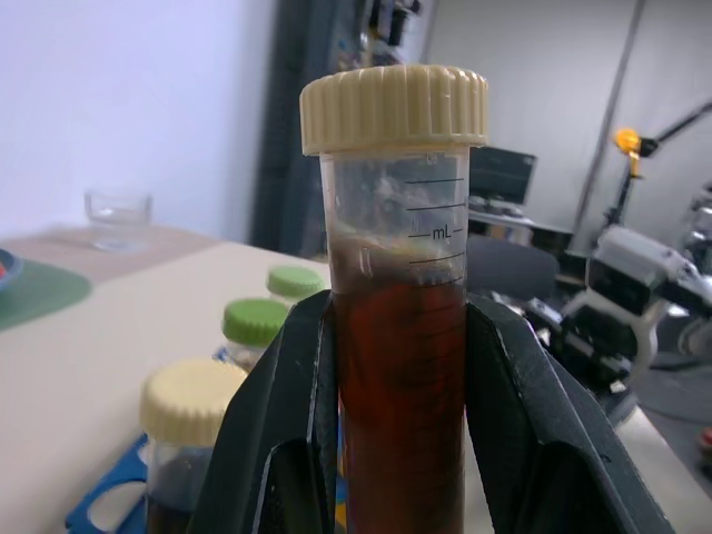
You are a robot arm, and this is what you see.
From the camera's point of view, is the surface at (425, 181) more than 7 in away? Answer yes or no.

no

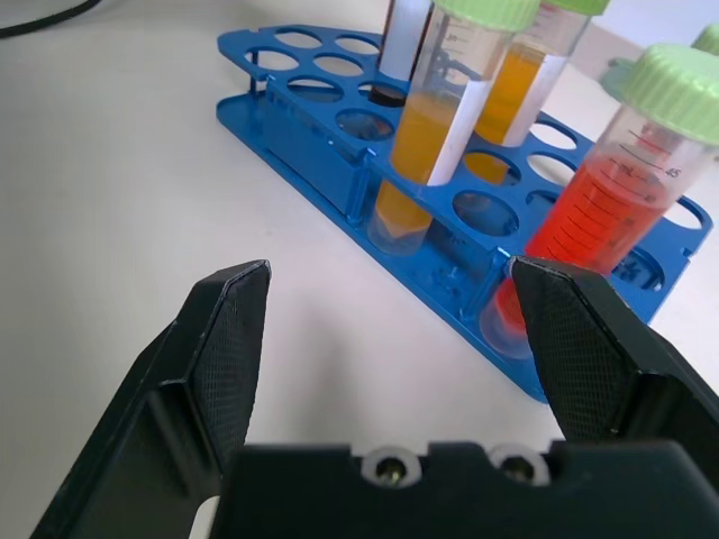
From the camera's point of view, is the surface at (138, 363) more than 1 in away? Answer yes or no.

yes

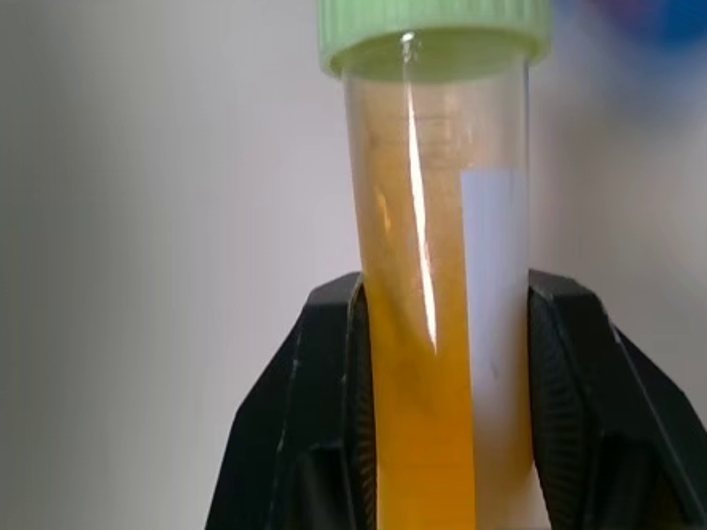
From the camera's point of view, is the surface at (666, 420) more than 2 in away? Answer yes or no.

yes

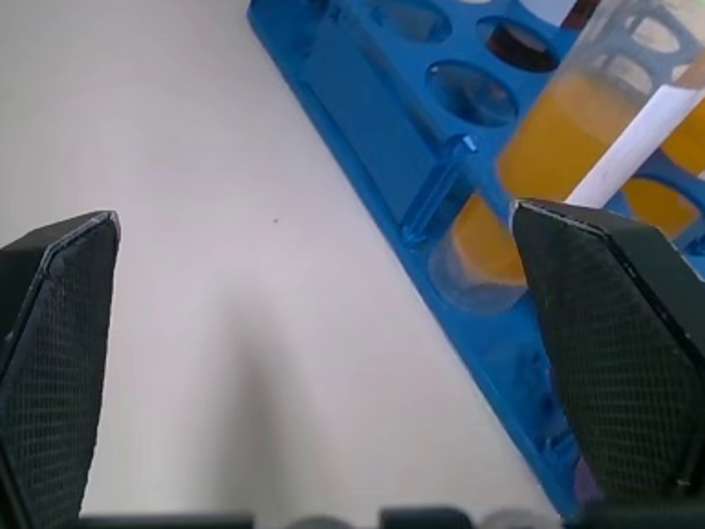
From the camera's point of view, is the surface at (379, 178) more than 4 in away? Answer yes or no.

yes

